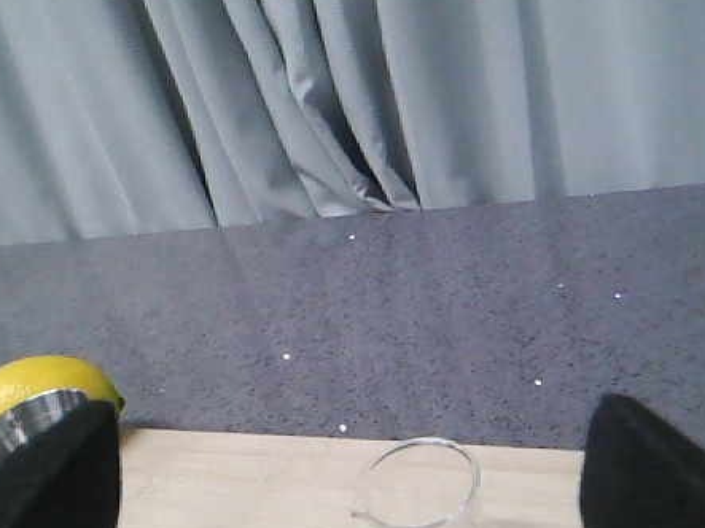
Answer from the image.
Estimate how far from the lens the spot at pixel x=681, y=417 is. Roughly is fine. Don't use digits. Forty-one centimetres
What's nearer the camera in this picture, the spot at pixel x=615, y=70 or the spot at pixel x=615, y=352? The spot at pixel x=615, y=352
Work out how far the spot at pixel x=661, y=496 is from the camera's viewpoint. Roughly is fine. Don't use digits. Nine centimetres
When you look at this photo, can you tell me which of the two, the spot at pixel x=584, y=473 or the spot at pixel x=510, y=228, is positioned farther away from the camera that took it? The spot at pixel x=510, y=228
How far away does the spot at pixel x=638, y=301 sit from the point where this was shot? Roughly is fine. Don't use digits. Fifty-one centimetres
